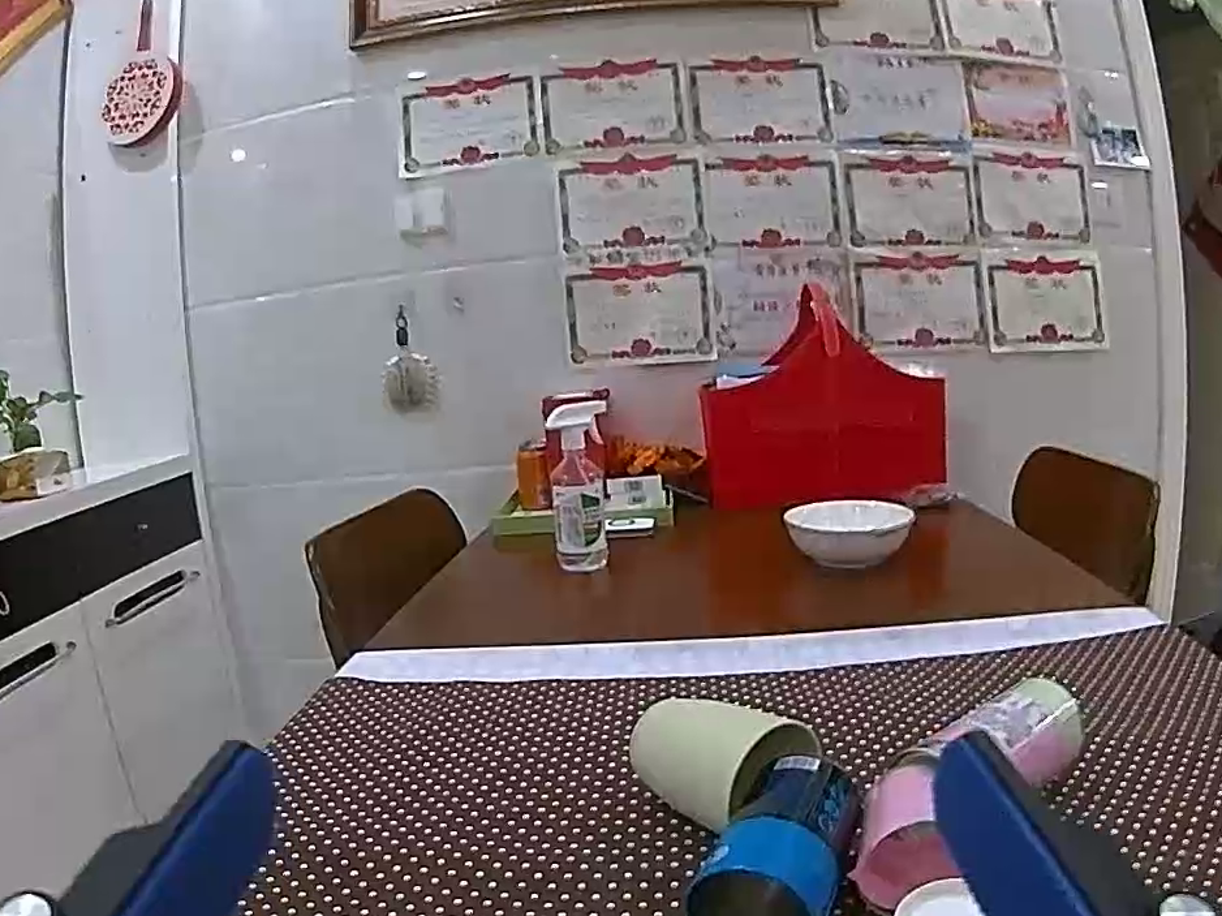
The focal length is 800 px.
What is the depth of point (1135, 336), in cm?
138.1
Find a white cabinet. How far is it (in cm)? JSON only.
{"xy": [9, 611], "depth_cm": 100.5}
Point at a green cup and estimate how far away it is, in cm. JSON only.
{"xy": [713, 755], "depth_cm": 43.2}
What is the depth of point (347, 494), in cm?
160.2
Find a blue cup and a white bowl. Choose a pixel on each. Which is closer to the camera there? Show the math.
Blue cup: at (771, 865), depth ≈ 32.9 cm
White bowl: at (850, 533), depth ≈ 92.2 cm
Comparison: 32.9 < 92.2
Answer: blue cup
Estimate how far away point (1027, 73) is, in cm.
128.2
